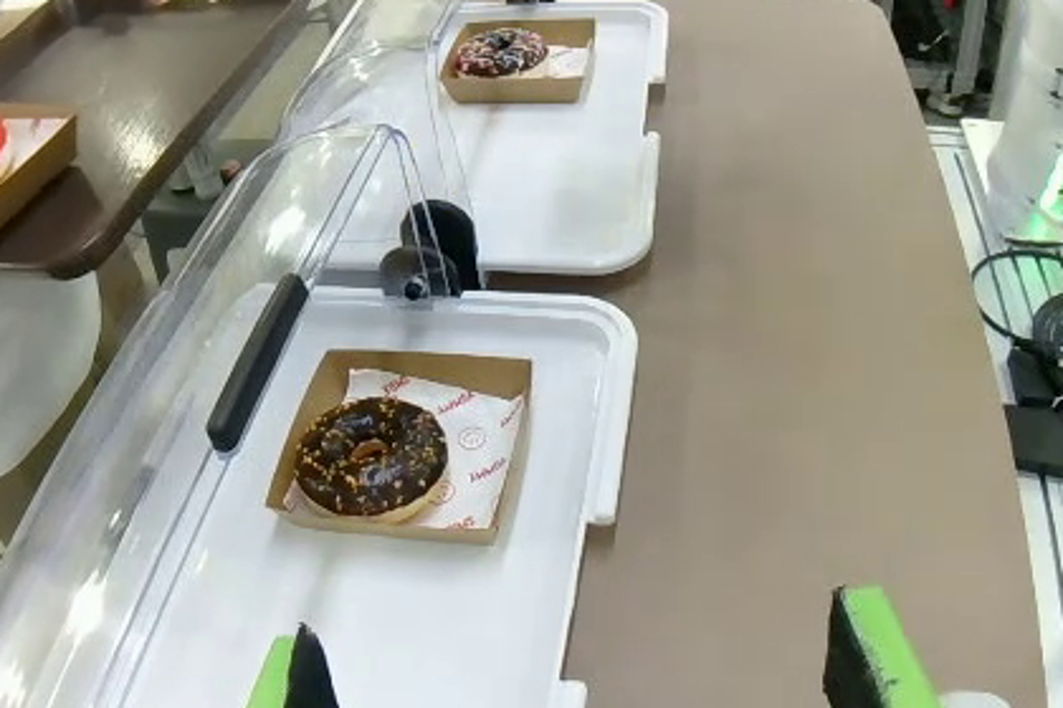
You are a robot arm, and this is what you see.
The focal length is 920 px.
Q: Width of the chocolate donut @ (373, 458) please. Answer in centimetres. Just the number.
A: 9.0
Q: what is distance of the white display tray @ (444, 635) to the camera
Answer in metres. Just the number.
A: 0.480
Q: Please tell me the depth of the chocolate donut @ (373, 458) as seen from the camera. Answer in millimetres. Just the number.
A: 547
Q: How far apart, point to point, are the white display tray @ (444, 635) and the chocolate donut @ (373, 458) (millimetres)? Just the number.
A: 121
